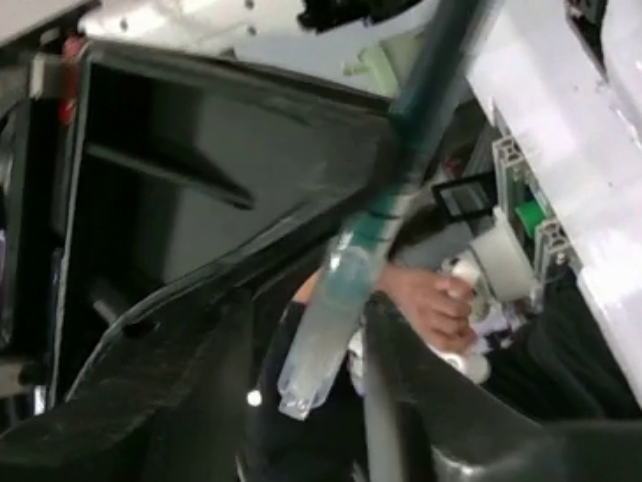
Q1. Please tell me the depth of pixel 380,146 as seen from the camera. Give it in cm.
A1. Depth: 11.6 centimeters.

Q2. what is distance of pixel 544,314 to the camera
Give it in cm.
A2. It's roughly 101.0 centimeters from the lens.

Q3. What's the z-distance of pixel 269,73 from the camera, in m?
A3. Maybe 0.138 meters.

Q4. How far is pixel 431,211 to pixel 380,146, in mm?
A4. Straight line: 2384 millimeters.

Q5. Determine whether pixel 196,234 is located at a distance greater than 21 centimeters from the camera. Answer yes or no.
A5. No.

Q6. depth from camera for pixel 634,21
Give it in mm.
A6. 350 millimeters from the camera.

